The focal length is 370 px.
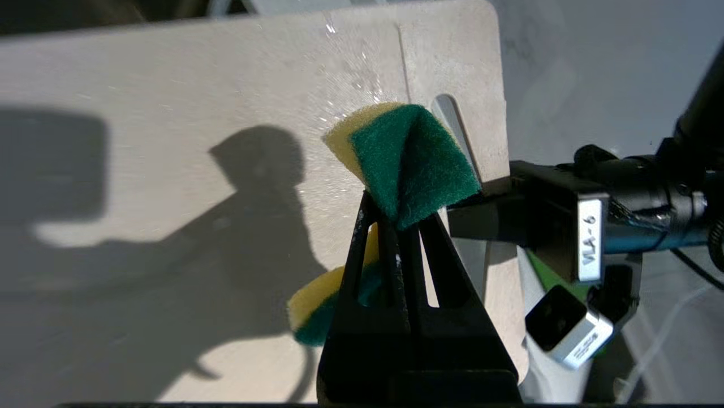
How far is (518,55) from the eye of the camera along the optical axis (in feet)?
1.525

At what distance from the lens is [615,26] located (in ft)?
1.305

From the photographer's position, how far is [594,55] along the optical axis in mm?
421

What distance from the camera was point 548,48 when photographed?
17.46 inches

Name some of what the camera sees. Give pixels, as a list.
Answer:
- sponge (413,164)
- board (197,113)

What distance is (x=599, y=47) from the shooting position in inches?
16.32

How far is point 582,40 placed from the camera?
42.0cm

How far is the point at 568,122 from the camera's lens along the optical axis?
474mm
